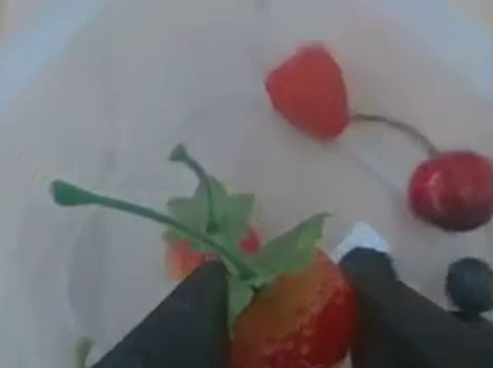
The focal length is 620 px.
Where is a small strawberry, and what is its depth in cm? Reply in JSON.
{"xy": [305, 83], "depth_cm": 17.7}
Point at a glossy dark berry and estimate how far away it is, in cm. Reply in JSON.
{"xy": [473, 282], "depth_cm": 16.8}
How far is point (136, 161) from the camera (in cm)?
20.8
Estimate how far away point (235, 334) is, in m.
0.096
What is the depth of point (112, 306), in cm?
20.5
